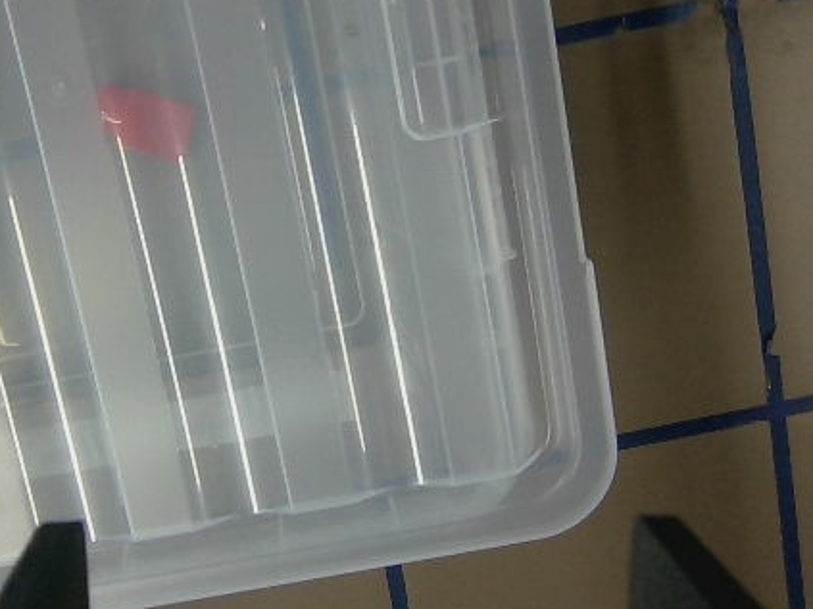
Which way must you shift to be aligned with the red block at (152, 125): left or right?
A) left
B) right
A

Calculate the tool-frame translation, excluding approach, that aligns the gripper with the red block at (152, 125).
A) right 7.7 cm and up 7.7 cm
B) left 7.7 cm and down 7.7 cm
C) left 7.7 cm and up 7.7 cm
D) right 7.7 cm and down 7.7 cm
C

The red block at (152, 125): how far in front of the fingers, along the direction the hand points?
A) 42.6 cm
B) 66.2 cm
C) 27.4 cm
C

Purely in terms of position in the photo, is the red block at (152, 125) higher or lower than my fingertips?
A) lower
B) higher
B

